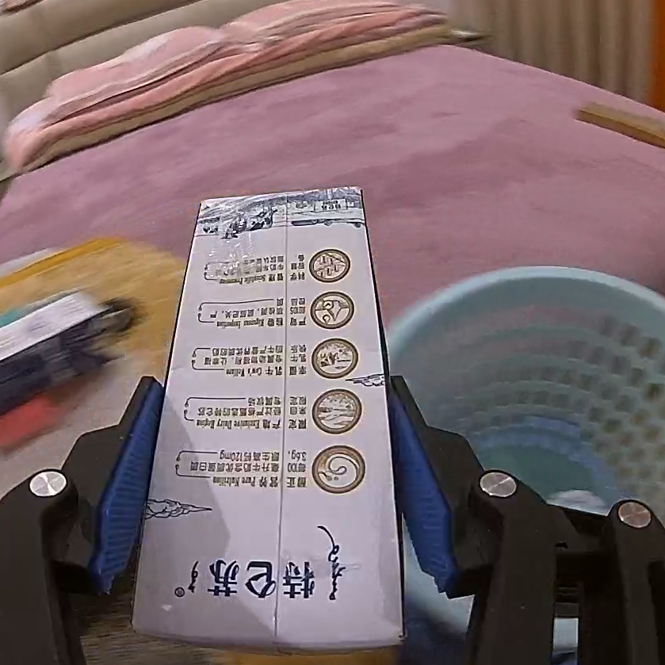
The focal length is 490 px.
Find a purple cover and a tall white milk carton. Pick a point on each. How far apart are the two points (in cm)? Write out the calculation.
Purple cover: pixel (395, 138), depth ≈ 98.2 cm
Tall white milk carton: pixel (276, 423), depth ≈ 10.6 cm
Gap across the image ≈ 40.3 cm
Depth gap = 98.2 - 10.6 = 87.6 cm
Distance = √(gap across the image² + depth gap²) = √(40.3² + 87.6²) = 96.4 cm
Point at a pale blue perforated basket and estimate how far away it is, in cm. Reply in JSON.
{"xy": [577, 391], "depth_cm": 34.7}
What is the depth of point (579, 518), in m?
0.070
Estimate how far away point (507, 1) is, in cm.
180.5
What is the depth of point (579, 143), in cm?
81.5
